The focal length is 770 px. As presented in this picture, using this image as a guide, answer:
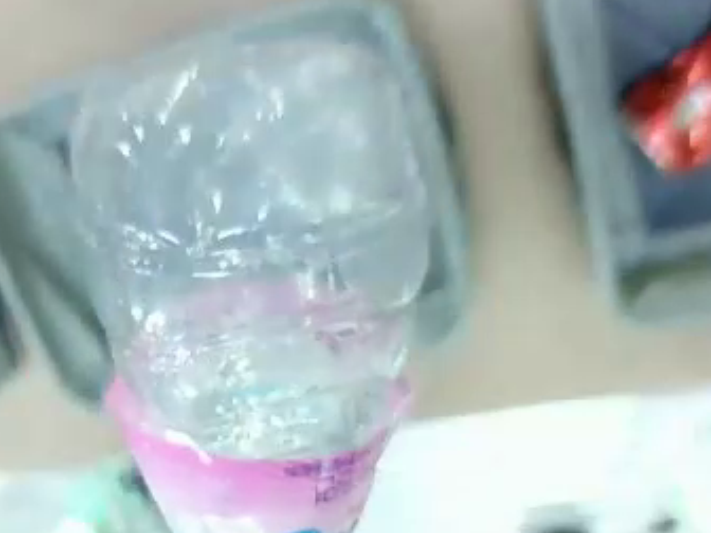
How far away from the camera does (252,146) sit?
8.6cm

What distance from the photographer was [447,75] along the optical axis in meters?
0.478

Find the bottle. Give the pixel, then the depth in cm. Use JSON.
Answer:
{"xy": [254, 276], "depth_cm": 8.7}

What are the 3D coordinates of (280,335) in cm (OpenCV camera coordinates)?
(-0.8, 0.8, 8.8)

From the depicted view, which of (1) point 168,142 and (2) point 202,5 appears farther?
(2) point 202,5

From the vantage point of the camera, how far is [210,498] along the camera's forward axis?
0.302 feet

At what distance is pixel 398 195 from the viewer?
0.091 metres

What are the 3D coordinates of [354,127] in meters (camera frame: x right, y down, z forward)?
(0.000, -0.016, 0.089)

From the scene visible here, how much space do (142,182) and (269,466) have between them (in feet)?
0.121

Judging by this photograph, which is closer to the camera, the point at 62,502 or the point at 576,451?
the point at 576,451

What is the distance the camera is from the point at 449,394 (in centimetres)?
56.5

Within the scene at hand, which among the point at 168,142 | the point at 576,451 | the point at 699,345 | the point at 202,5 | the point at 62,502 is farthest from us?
the point at 62,502

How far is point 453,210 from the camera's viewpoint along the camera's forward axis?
43.6 cm

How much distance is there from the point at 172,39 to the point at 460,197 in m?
0.213

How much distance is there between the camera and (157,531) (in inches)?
31.99

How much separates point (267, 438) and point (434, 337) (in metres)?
0.384

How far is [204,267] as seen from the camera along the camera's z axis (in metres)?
0.086
